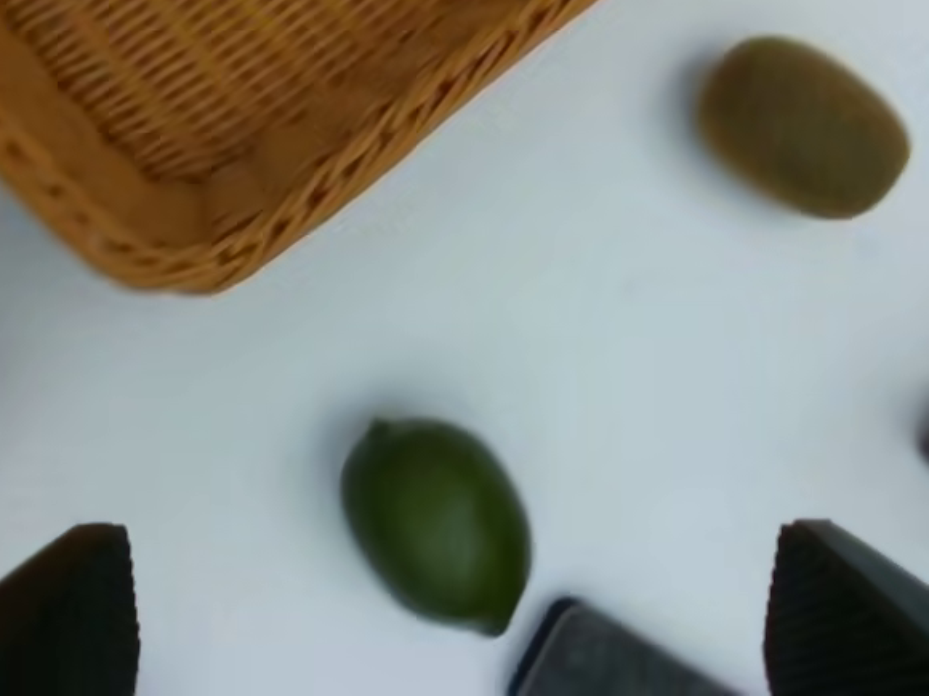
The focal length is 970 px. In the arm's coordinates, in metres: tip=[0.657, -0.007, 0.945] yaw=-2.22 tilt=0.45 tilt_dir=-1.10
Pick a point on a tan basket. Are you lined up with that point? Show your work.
Tan basket: pixel (144, 135)
Where the gripper would land: (299, 403)
Error right in the picture: about -0.052 m
Error up in the picture: about 0.093 m
Picture right, in the arm's axes = (cos(yaw), sin(yaw)) = (cos(-2.22), sin(-2.22)) = (-0.605, -0.797)
Picture up, in the arm's axes = (-sin(yaw), cos(yaw)) = (0.797, -0.605)
Move = error right * picture right + error up * picture up = -0.052 * (-0.605, -0.797) + 0.093 * (0.797, -0.605) = (0.106, -0.015) m
Goal = tip + move = (0.657, -0.007) + (0.106, -0.015) = (0.763, -0.022) m
Length of the move = sqrt(0.106^2 + (-0.015)^2) = 0.107 m
Lined up (within 0.02 m)? 0.107 >= 0.02, so no
